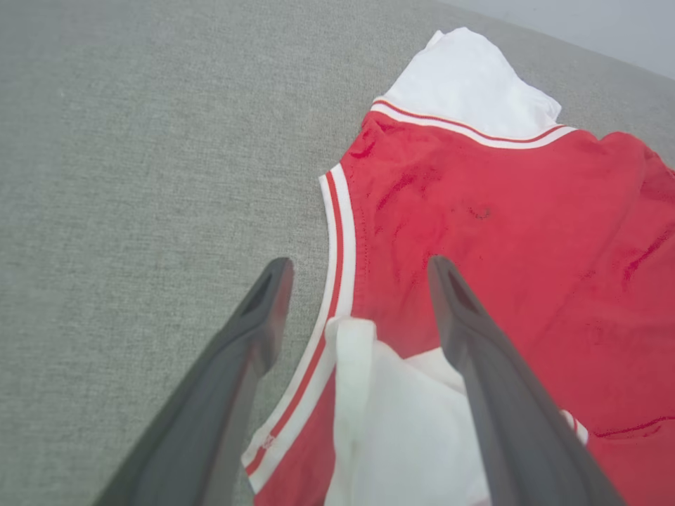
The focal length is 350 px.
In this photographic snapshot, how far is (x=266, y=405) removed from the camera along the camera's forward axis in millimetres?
164

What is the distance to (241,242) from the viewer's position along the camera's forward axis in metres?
0.188

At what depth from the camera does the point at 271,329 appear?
0.268 ft

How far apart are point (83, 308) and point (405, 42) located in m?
0.306

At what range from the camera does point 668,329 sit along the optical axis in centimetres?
20.0

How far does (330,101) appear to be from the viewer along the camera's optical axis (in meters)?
0.242

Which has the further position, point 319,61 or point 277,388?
point 319,61

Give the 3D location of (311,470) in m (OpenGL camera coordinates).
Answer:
(-0.011, -0.092, -0.149)

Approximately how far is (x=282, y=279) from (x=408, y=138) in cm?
16.8

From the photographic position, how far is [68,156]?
0.194 m

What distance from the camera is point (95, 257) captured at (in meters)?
0.174

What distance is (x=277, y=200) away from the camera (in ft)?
0.658

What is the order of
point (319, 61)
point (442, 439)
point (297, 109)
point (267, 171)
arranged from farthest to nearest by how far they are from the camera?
point (319, 61), point (297, 109), point (267, 171), point (442, 439)

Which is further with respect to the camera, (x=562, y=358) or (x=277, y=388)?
(x=562, y=358)

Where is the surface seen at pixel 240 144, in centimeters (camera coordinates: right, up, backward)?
(-5.8, 6.6, -21.3)

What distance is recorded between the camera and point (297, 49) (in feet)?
0.866

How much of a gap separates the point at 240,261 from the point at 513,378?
147 mm

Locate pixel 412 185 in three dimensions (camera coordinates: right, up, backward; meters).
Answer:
(0.047, 0.043, -0.212)

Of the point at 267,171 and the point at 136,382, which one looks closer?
the point at 136,382

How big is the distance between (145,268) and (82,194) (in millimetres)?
55

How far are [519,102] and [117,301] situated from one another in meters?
0.305

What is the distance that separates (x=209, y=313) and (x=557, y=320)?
7.67 inches

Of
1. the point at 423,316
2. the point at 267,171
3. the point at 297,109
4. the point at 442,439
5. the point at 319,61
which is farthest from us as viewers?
the point at 319,61
